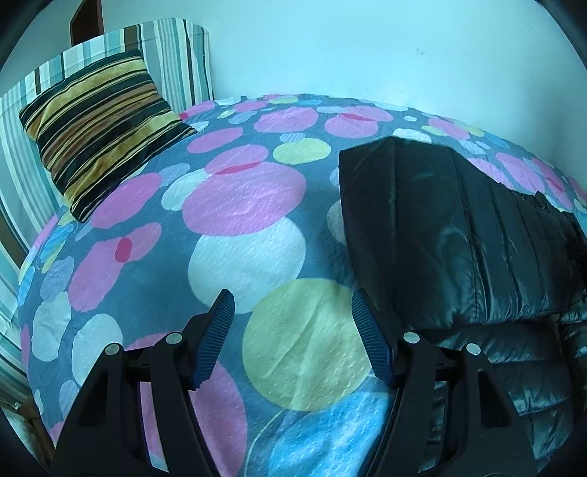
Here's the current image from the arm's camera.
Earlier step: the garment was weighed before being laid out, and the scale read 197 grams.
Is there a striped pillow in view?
Yes, a striped pillow is in view.
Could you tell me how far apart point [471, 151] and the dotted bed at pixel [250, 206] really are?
~45.4 centimeters.
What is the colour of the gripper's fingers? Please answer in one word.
Black
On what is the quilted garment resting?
The garment is resting on a bed with a spotted cover.
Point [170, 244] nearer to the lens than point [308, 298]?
No.
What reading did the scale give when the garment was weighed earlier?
The scale gave a reading of 197 grams.
